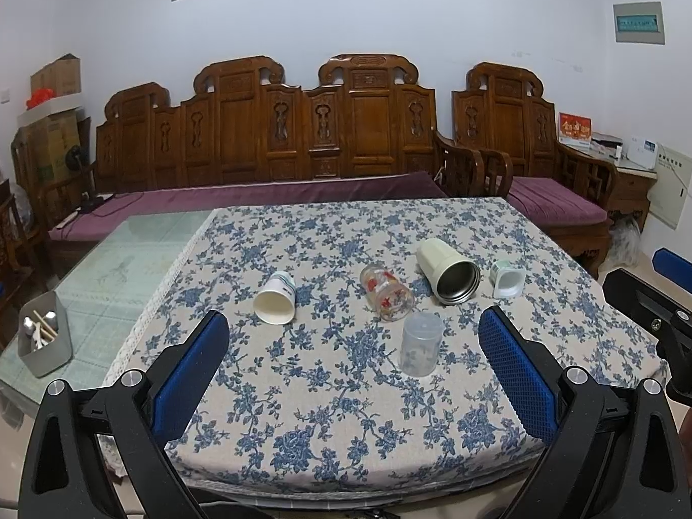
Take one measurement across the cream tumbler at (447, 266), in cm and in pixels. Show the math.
Real span ~ 8.3 cm
Edges: (430, 290), (458, 252)
Apparent span = sqrt((458 - 430)**2 + (290 - 252)**2) = 47 px
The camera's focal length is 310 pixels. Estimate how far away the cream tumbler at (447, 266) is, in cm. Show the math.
Distance = focal length * real span / apparent span = 310 * 8.3 / 47 = 54.7 cm
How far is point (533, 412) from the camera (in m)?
0.065
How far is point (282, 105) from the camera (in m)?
1.512
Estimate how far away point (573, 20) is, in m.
1.346
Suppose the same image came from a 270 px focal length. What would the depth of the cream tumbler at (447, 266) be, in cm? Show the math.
Distance = focal length * real span / apparent span = 270 * 8.3 / 47 = 47.7 cm
